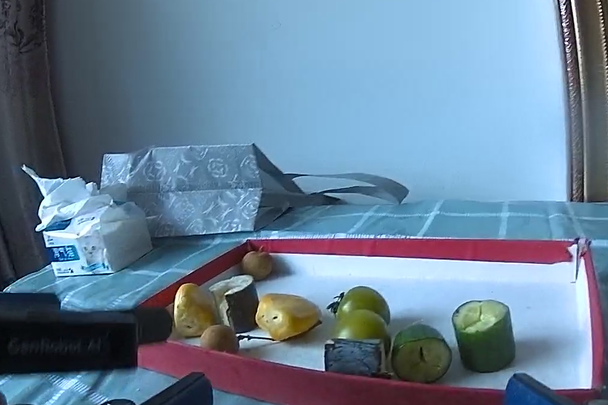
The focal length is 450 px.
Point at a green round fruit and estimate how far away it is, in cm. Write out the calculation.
Pixel: (366, 298)
Edges: (336, 299), (388, 307)
Size in the image = √((388 − 336)² + (307 − 299)²) = 53 px
True size ≈ 3.4 cm
Depth = focal length × true size / size in the image = 450 × 3.4 / 53 = 28.9 cm
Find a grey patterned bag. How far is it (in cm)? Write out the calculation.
Pixel: (190, 190)
Edges: (251, 144), (256, 229)
Size in the image = √((256 − 251)² + (229 − 144)²) = 85 px
True size ≈ 10.9 cm
Depth = focal length × true size / size in the image = 450 × 10.9 / 85 = 57.7 cm
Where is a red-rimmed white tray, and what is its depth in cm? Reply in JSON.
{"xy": [426, 277], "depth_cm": 37.5}
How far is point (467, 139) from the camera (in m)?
0.731
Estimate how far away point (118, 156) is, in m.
0.610
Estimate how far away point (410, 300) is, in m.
0.345
